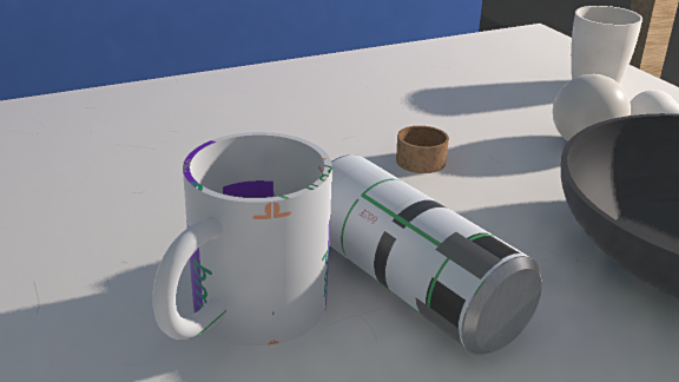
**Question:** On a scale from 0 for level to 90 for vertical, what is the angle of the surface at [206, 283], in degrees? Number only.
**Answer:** 89

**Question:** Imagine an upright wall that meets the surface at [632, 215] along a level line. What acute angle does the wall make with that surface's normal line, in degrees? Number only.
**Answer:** 2

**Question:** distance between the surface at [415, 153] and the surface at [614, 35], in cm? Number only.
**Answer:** 22.0

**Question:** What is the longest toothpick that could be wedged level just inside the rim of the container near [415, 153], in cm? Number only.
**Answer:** 3.2

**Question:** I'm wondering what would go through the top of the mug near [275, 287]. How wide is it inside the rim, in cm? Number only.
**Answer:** 6.5

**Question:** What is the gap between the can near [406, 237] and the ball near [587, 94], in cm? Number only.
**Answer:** 17.2

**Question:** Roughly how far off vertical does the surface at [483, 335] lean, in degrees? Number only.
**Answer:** 0

